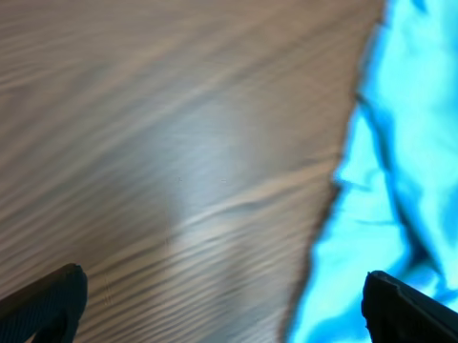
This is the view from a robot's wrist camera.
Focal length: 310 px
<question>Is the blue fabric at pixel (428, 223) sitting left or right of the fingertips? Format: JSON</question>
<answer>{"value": "right"}</answer>
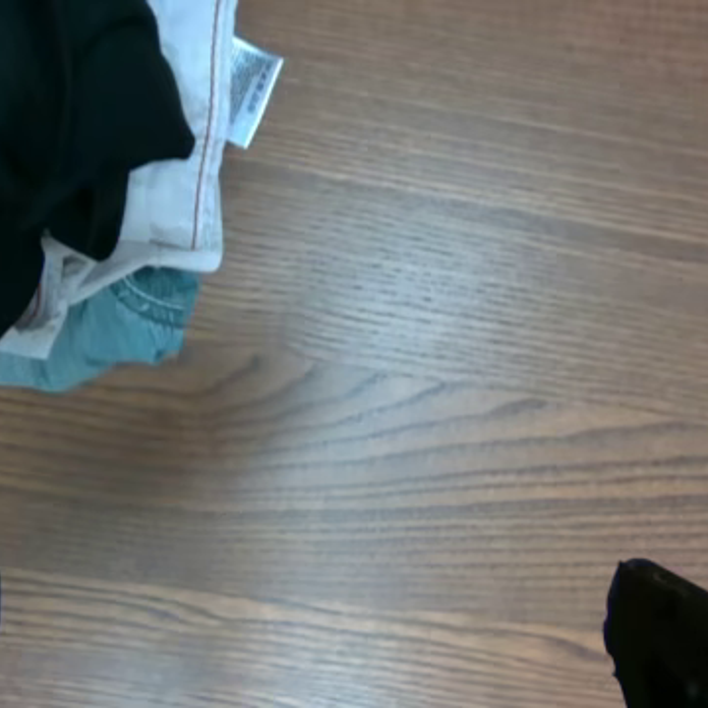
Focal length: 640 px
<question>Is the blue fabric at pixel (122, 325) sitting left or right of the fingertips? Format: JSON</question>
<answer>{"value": "left"}</answer>
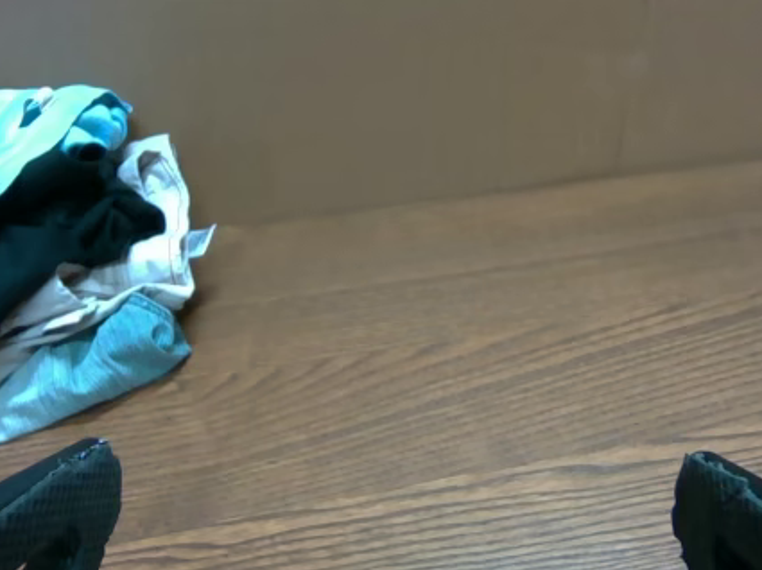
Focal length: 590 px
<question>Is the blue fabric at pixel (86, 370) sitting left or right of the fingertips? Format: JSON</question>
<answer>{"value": "left"}</answer>
